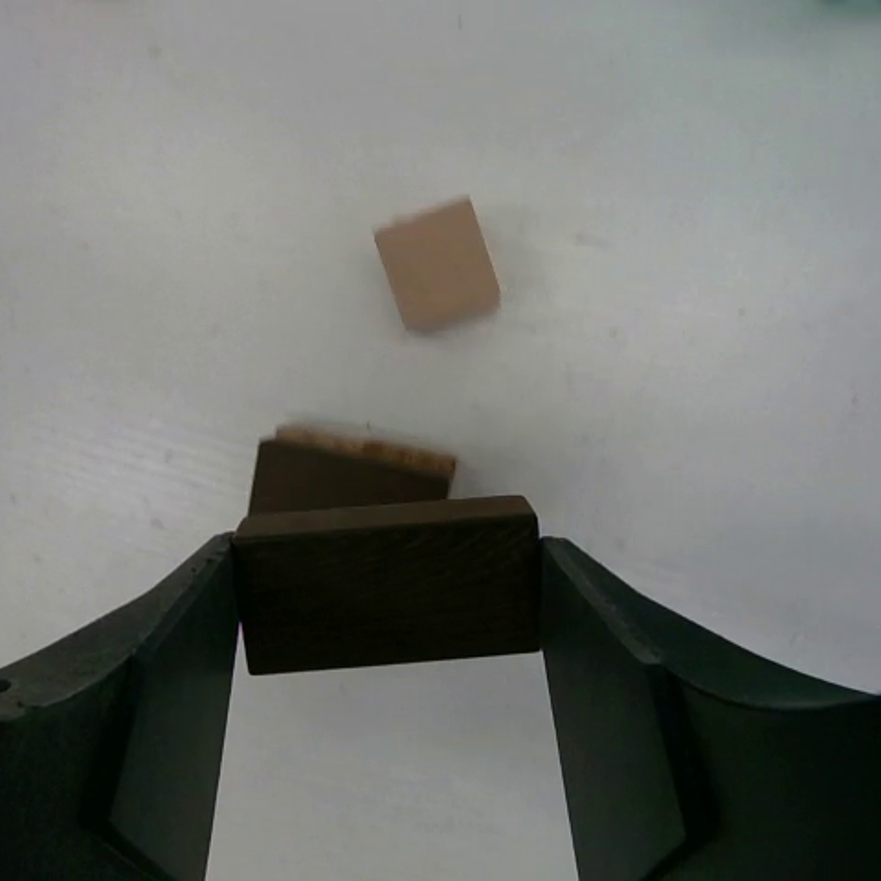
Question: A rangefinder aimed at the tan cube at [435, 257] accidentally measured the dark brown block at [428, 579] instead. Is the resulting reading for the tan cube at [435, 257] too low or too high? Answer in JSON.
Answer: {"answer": "too low"}

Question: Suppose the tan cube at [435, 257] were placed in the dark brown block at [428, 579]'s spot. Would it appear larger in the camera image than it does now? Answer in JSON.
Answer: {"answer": "yes"}

